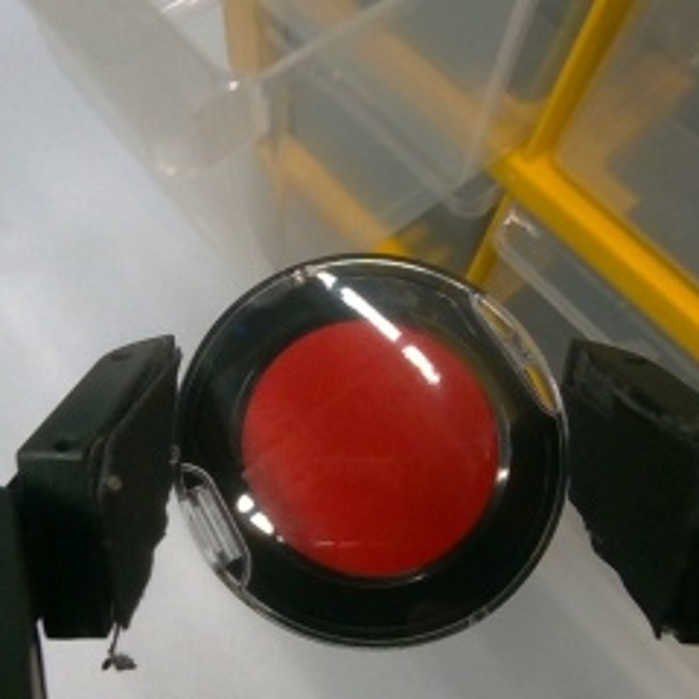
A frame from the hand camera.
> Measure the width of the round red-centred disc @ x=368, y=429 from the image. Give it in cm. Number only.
3.3
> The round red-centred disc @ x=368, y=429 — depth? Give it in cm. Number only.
8.3
